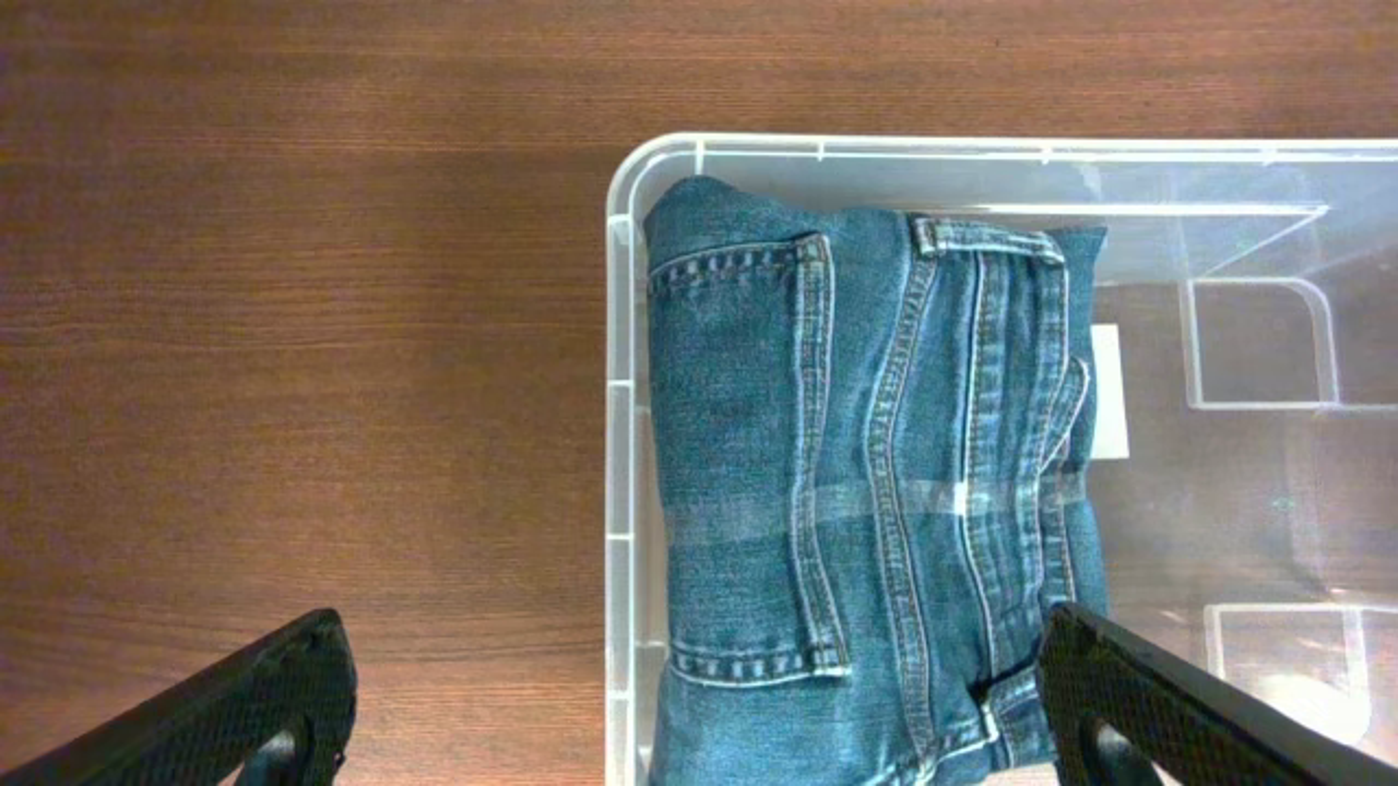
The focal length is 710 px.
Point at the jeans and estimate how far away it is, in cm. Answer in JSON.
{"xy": [870, 346], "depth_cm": 25.8}
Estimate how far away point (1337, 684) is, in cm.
37.2
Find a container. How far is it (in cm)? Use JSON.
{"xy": [1246, 501], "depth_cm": 38.1}
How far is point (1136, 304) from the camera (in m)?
0.389
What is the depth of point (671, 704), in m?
0.227
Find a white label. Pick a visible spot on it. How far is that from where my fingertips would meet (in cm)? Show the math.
Where the fingertips would meet: pixel (696, 646), depth ≈ 9.5 cm
White label: pixel (1115, 433), depth ≈ 38.0 cm
Ahead = object depth − fingertip depth = 38.0 − 9.5 = 28.5 cm
Right of the fingertips ≈ 22.2 cm
Down from the fingertips ≈ -1.3 cm
Distance = √(ahead² + right² + down²) = √(28.5² + 22.2² + (-1.3)²) = 36.1 cm
